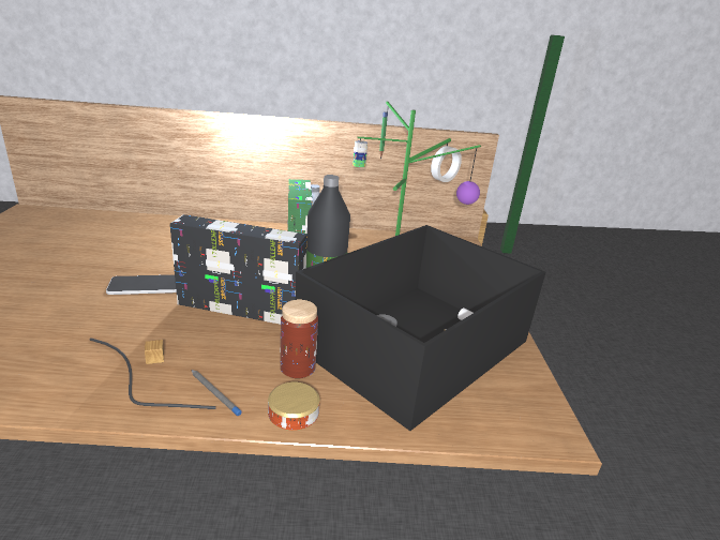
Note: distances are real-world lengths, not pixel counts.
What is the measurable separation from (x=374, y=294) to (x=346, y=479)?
1036 mm

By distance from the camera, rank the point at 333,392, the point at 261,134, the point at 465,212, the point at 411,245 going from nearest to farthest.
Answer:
the point at 333,392 < the point at 411,245 < the point at 261,134 < the point at 465,212

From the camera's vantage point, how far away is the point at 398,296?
1205 millimetres

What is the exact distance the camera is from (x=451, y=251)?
1153 millimetres

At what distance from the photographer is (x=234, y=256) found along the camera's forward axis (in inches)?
39.98

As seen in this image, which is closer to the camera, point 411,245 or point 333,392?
point 333,392

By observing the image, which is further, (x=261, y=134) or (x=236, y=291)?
(x=261, y=134)

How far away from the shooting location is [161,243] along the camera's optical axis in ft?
4.482

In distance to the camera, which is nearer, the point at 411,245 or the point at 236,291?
the point at 236,291

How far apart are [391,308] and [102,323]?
2.036 ft

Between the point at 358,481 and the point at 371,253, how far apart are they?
1145mm

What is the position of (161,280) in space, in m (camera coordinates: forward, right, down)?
(1.174, -0.471, 0.024)

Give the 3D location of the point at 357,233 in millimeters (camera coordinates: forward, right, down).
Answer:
(1548, -8, -115)

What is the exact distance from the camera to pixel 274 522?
168.1cm

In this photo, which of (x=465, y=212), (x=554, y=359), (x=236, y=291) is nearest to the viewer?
(x=236, y=291)

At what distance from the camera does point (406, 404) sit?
81.2 cm

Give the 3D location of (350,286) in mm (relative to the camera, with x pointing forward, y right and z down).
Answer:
(1053, -19, 35)

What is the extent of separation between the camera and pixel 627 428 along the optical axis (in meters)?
2.248

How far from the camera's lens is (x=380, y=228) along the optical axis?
1611 mm

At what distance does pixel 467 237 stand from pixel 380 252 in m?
0.590

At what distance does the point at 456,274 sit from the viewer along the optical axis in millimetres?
1161

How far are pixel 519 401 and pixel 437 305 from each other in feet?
1.083

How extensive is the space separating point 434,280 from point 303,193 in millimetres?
377
